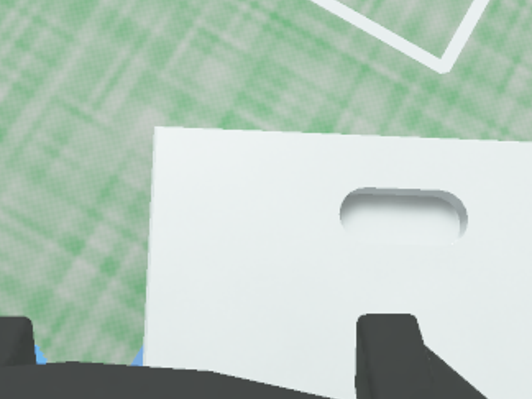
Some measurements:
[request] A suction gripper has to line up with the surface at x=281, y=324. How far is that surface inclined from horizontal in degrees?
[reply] 0
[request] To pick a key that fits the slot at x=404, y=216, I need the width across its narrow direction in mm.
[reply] 9
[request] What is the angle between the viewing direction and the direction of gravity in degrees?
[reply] 15
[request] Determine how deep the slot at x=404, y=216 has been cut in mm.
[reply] 4
